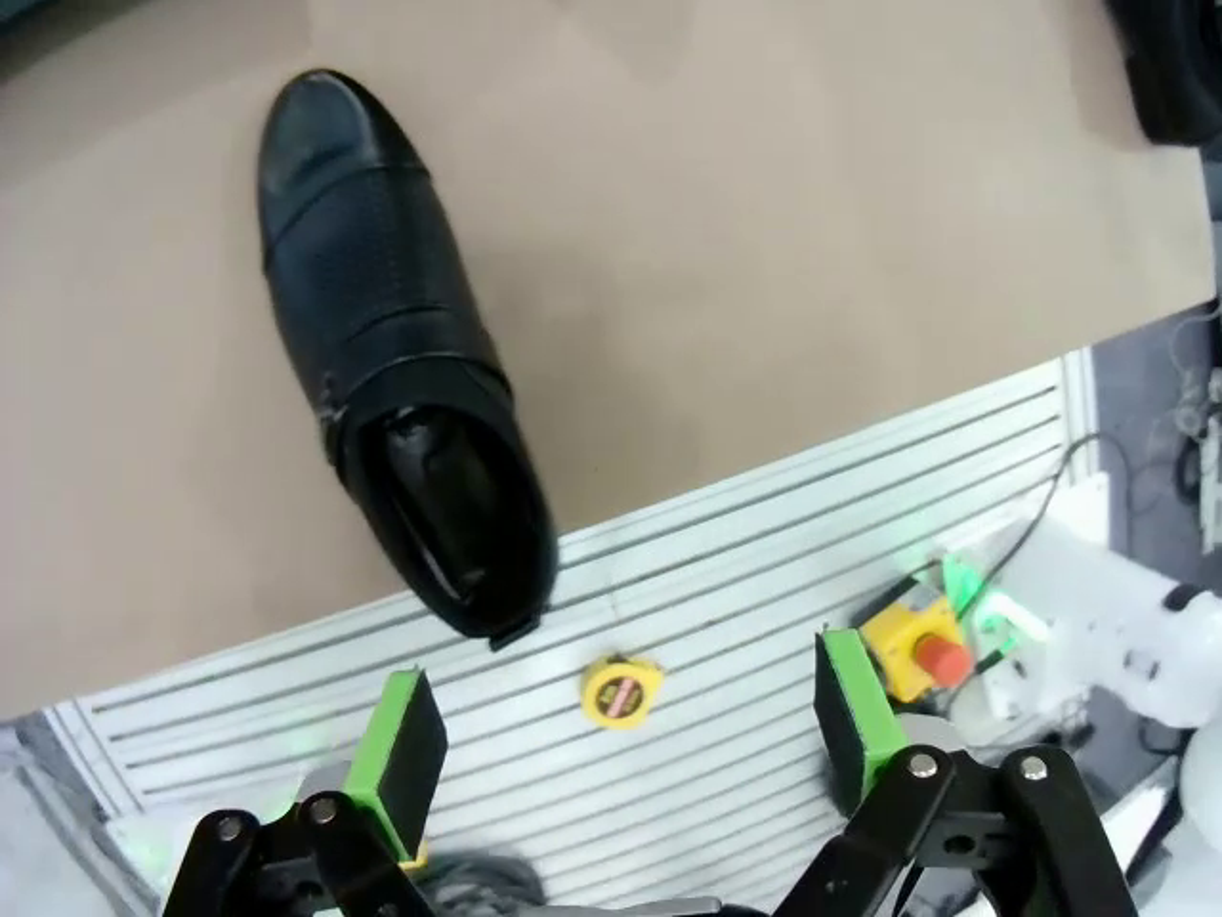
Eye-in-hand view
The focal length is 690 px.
Estimate the distance that separates the red stop button @ x=923, y=650 and the yellow tape measure @ x=615, y=690.
Options: 5.0 inches | 10.1 inches
10.1 inches
Determine whether the yellow tape measure is wider than 1 inch.
Options: Yes | No
Yes
